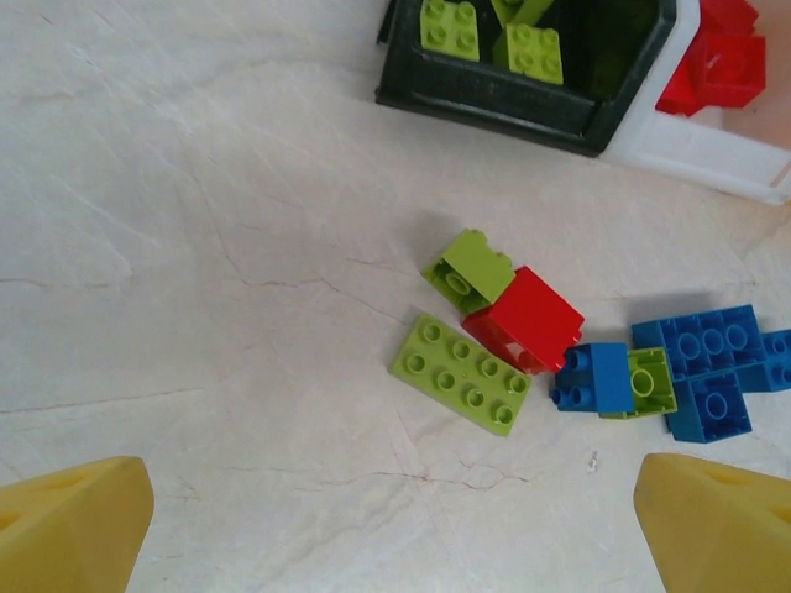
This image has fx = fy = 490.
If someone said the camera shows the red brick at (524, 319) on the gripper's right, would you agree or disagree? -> Agree
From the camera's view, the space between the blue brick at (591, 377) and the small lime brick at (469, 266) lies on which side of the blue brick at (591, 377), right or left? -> Left
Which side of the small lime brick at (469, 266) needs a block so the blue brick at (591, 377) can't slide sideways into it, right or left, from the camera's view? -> Right
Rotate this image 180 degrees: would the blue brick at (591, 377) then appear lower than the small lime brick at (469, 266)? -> No
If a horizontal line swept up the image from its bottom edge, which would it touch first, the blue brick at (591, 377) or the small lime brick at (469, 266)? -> The blue brick
